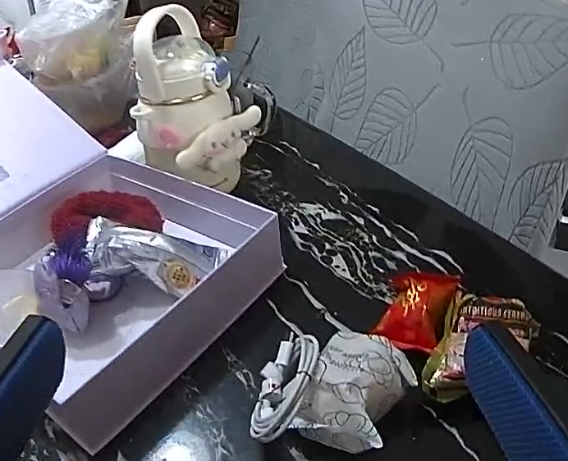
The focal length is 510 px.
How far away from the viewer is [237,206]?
1.376ft

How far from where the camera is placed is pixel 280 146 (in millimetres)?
602

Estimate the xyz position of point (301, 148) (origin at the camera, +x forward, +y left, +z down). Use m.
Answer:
(0.599, -0.021, -0.099)

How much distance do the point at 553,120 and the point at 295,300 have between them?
1.052 feet

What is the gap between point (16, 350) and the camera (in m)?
0.091

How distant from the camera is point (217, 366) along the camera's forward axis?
352mm

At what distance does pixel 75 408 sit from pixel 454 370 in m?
0.228

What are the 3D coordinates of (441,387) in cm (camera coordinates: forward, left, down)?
(28.8, -9.6, 9.7)

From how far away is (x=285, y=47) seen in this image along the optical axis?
3.263 feet

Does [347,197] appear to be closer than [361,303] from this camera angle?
No

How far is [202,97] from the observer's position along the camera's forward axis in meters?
0.440

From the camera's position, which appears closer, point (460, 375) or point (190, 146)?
point (460, 375)

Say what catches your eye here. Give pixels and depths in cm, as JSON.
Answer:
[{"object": "lilac box", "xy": [172, 327], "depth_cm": 32.4}]

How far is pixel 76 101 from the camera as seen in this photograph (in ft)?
2.016

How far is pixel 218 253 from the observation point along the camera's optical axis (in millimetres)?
426

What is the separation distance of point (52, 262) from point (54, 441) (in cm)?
13.3

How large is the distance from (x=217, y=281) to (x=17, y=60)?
0.444m

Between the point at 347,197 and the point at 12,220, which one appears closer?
the point at 12,220
